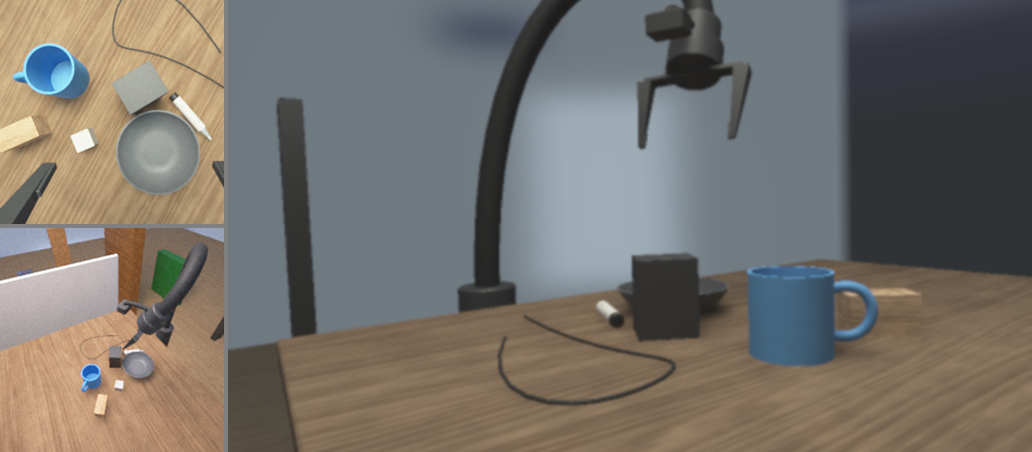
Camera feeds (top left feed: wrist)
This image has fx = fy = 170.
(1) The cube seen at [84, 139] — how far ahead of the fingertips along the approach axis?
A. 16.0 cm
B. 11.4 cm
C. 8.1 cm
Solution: A
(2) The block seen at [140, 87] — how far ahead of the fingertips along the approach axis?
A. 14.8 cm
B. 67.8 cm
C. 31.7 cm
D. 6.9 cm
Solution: A
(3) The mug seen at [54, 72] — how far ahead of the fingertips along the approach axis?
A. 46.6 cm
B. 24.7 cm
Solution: B
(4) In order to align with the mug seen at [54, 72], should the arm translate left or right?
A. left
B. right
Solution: A
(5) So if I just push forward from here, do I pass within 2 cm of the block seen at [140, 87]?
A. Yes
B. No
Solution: A
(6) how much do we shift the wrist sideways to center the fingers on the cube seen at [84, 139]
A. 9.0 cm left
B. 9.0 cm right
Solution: A
